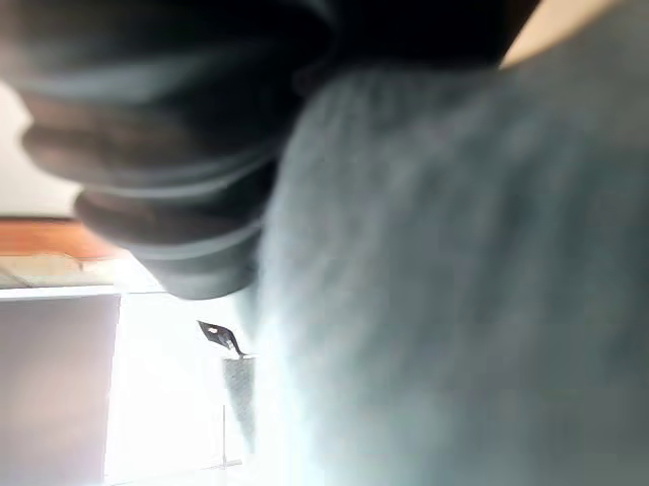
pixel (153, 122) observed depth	0.058 metres
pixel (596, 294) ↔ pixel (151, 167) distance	0.076 metres
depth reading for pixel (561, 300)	0.046 metres
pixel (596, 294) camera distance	0.043 metres
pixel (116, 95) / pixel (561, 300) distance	0.072 metres
